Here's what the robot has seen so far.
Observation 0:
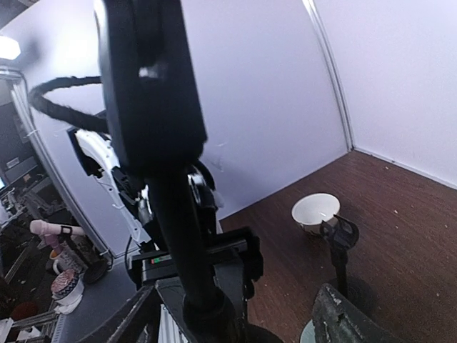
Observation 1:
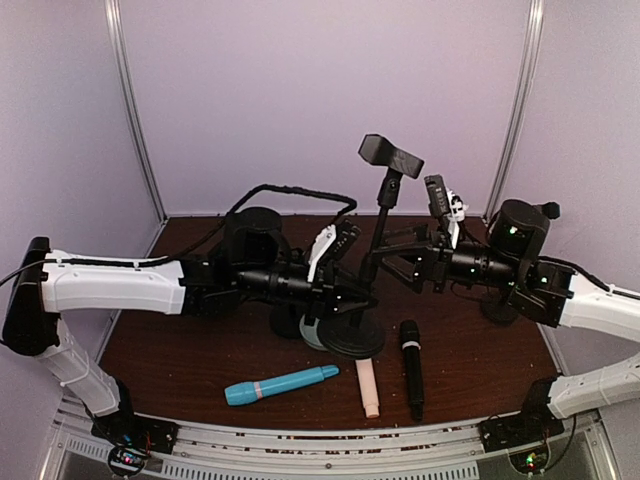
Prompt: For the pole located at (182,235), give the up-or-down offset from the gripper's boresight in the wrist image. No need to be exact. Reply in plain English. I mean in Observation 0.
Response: In the wrist camera image, the vertical offset of the pole located at (182,235) from the gripper's pointing line is 0.05 meters up.

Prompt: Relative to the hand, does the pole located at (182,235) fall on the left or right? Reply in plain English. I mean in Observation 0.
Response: With respect to the fingers, the pole located at (182,235) is located on the left.

